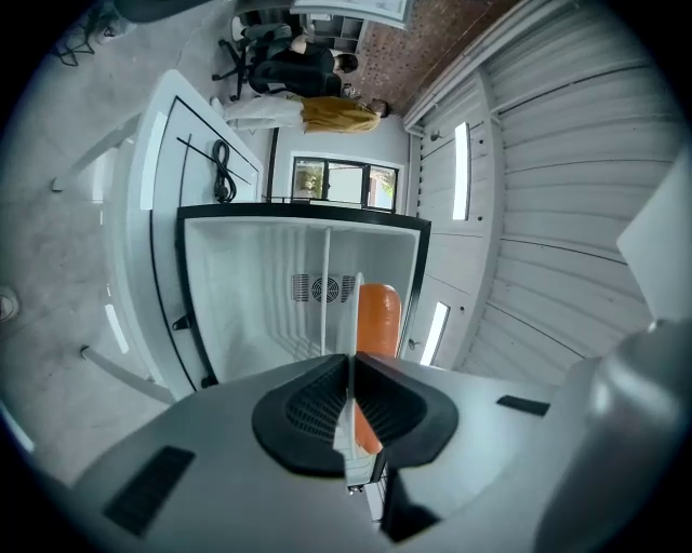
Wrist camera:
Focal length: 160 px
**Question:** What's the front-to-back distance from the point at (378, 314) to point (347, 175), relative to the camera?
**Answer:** 2.89m

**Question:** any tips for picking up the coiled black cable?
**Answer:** grip the whole bundle, avoid snagging loops

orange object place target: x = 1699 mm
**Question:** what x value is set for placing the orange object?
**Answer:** The x value is 1699 mm.

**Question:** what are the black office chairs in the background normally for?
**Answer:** sitting at a desk

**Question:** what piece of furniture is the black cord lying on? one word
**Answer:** table

